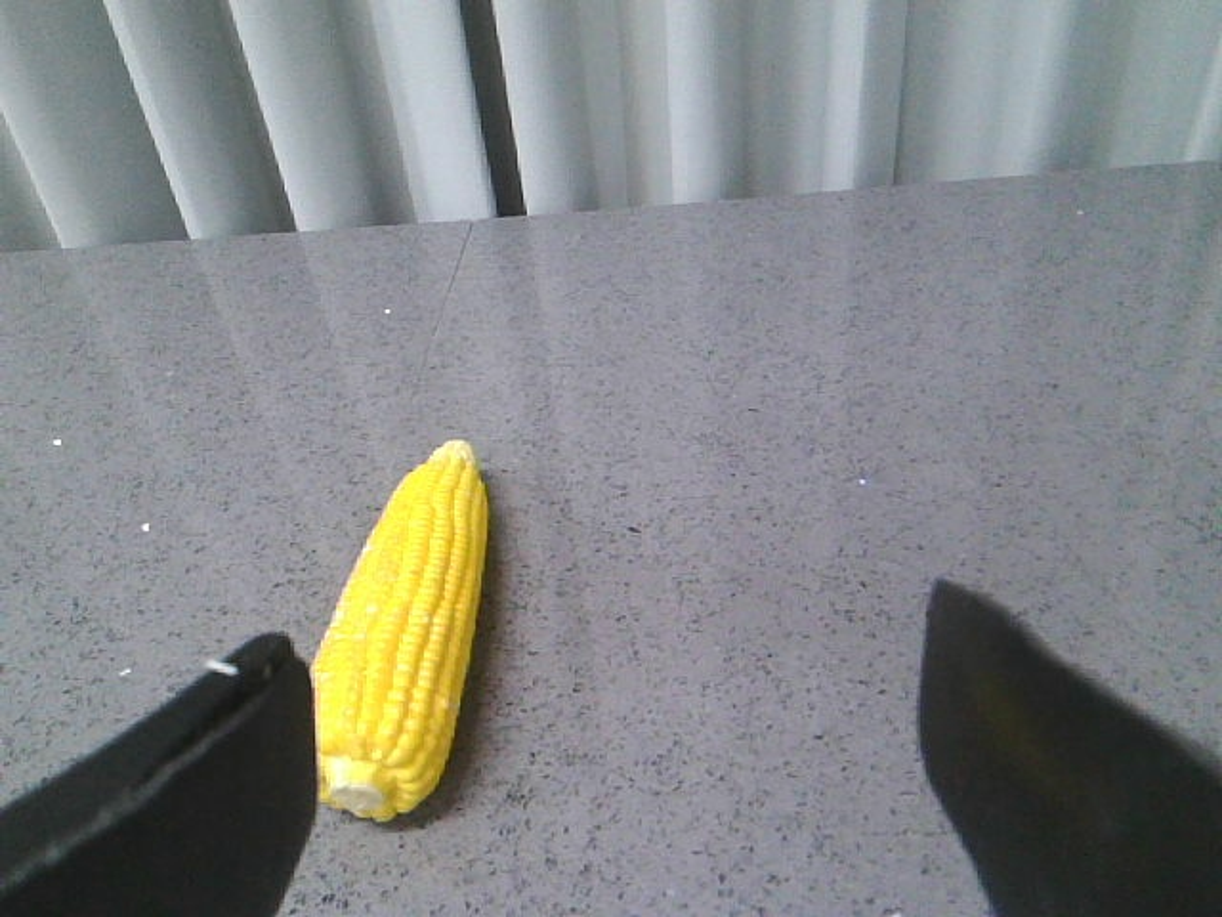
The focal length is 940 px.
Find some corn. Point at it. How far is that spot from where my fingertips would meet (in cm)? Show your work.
Where the fingertips would meet: pixel (628, 694), depth ≈ 11.7 cm
Corn: pixel (392, 658), depth ≈ 30.7 cm
Forward = object depth − fingertip depth = 30.7 − 11.7 = 19.0 cm
Right of the fingertips ≈ -7.2 cm
Down from the fingertips ≈ 4.0 cm
Total distance = √(forward² + right² + down²) = √(19.0² + (-7.2)² + 4.0²) = 20.7 cm
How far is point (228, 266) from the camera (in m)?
0.682
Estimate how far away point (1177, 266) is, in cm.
55.9
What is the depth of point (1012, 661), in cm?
9.7
